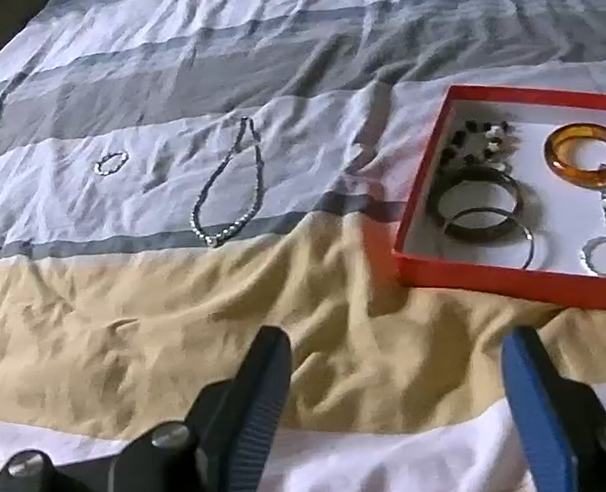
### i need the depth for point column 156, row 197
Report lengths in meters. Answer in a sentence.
The distance from the camera to point column 156, row 197 is 0.485m.

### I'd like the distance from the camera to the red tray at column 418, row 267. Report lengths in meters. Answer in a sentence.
Relative to the camera, the red tray at column 418, row 267 sits at a depth of 0.335m.

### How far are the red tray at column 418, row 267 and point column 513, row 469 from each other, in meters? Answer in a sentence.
The distance separating the red tray at column 418, row 267 and point column 513, row 469 is roughly 0.148m.

